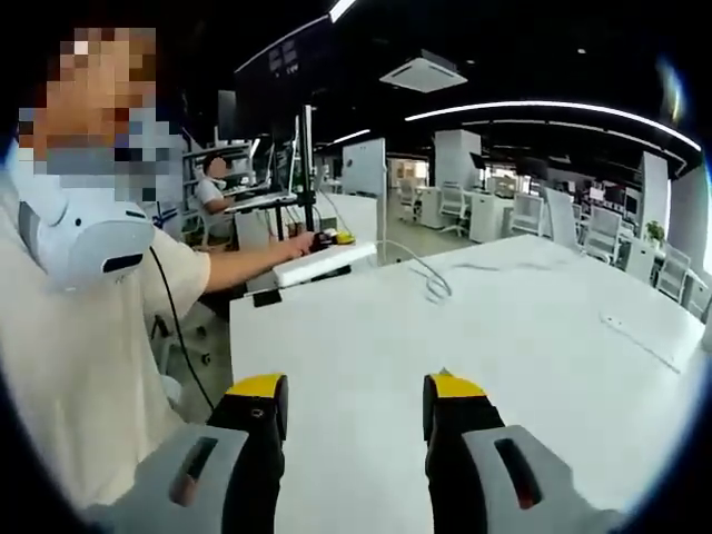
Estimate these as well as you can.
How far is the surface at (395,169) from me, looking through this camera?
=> ~5.167 m.
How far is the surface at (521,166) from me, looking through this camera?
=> ~3.047 m.
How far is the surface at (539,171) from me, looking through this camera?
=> ~2.813 m.
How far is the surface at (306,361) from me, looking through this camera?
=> ~0.264 m.
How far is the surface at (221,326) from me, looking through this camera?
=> ~1.545 m.
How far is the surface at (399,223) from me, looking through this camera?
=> ~4.743 m.
